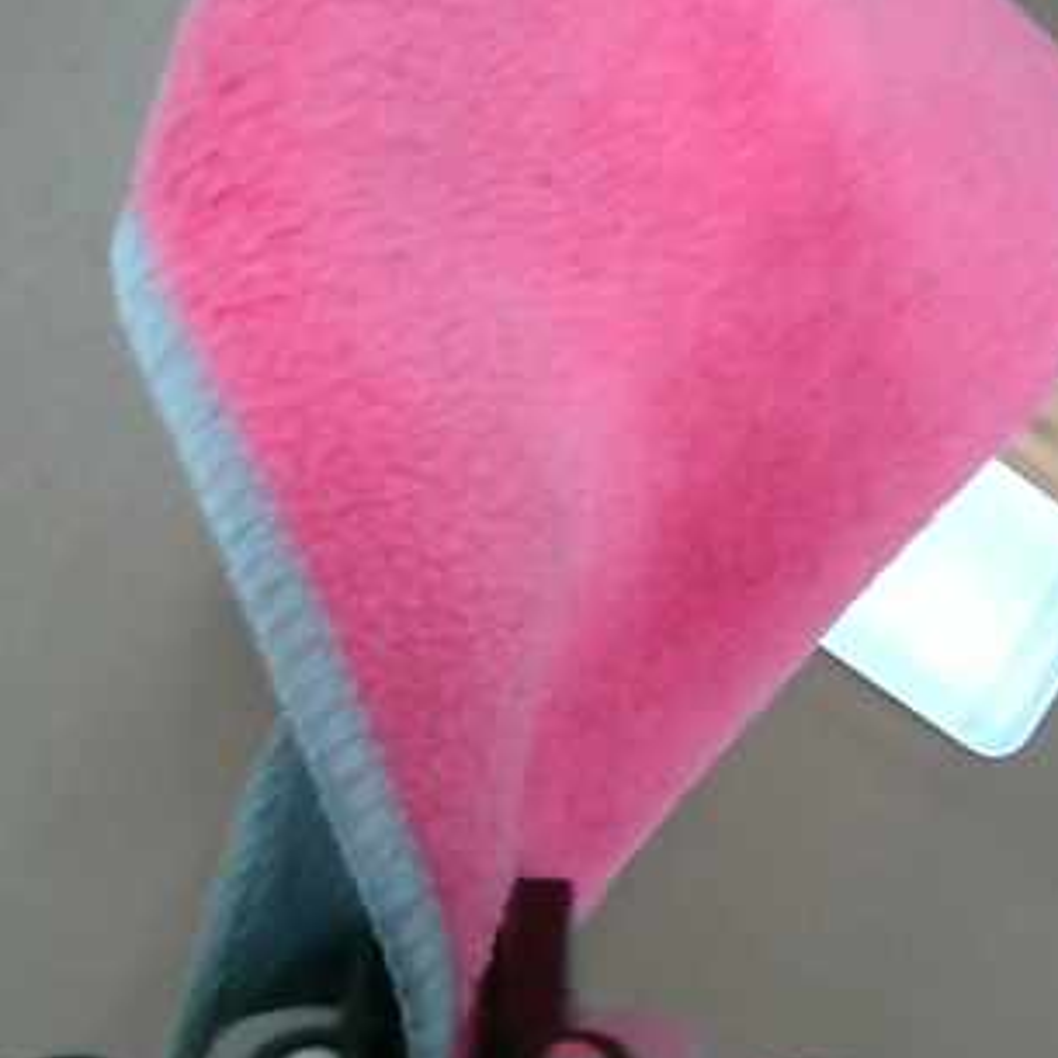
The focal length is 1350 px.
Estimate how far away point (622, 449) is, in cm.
15.5
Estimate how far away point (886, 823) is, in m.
0.33
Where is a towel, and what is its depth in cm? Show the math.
Position in the image: (626, 216)
Endpoints: (142, 144), (820, 634)
Apparent size = √((820 - 142)² + (634 - 144)²) = 837 px
Physical size ≈ 9.7 cm
Distance = focal length · physical size / apparent size = 1350 · 9.7 / 837 = 15.6 cm
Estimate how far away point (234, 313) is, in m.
0.13
